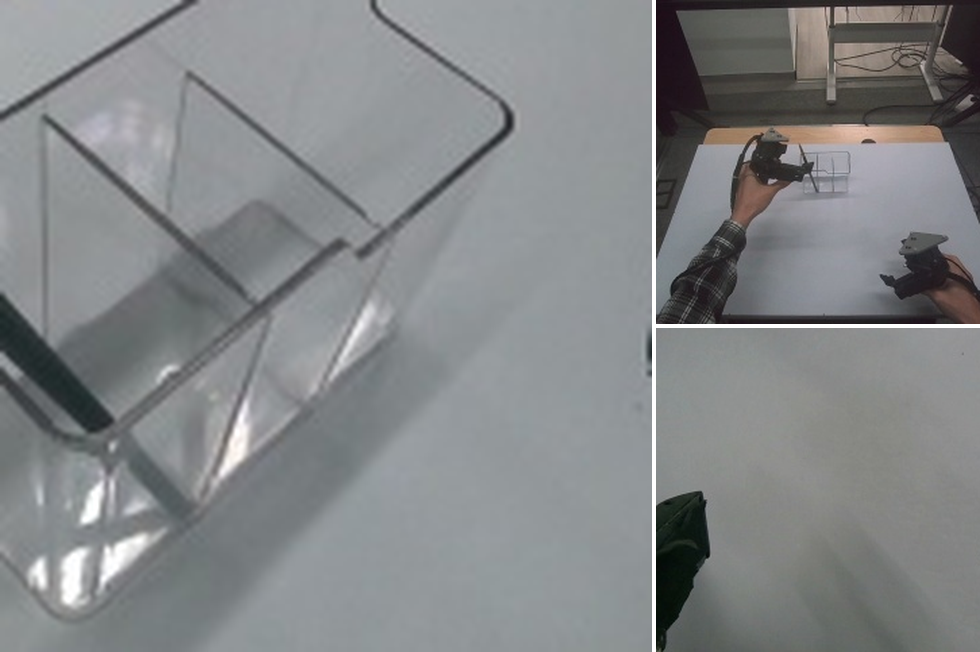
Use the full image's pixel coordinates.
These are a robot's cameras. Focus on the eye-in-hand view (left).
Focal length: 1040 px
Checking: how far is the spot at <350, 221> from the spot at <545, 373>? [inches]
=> About 4.3 inches.
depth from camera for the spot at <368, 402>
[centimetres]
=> About 28.4 centimetres.
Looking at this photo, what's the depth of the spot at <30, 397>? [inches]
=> About 6.1 inches.
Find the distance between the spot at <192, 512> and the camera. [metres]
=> About 0.254 metres.
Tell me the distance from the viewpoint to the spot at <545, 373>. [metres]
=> About 0.302 metres.
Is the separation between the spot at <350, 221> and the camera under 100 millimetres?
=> No.
